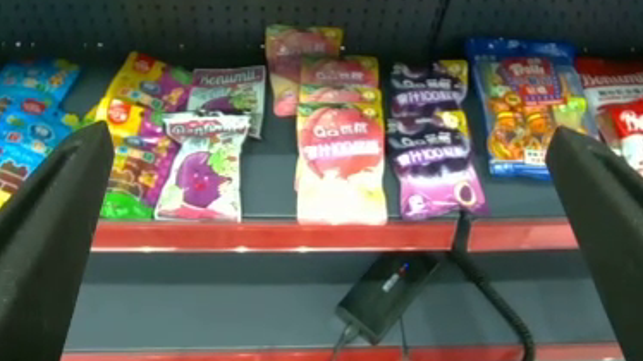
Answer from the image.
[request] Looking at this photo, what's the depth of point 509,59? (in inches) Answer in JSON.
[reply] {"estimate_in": 32.0}
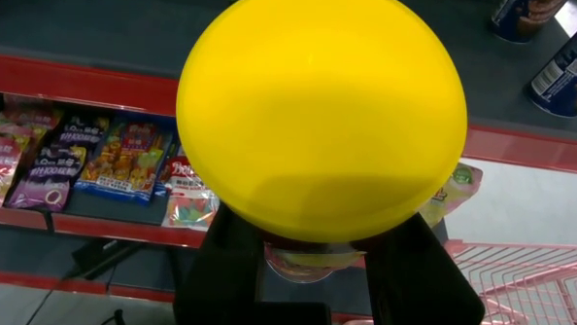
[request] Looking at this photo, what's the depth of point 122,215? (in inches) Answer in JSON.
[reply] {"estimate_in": 26.3}
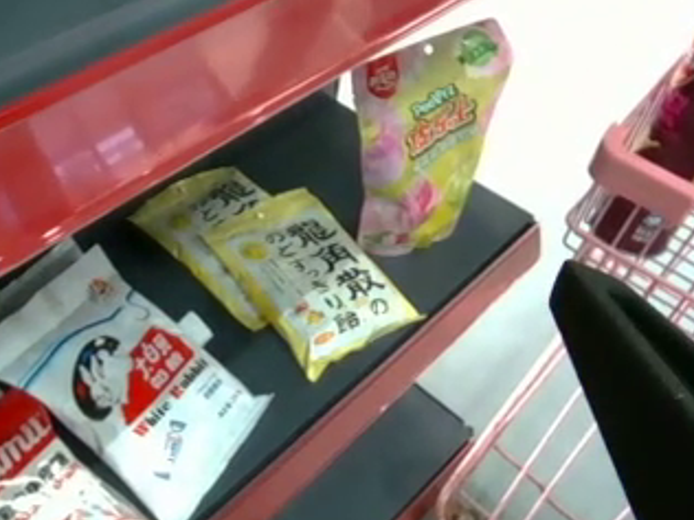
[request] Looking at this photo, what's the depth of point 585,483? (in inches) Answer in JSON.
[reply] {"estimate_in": 42.5}
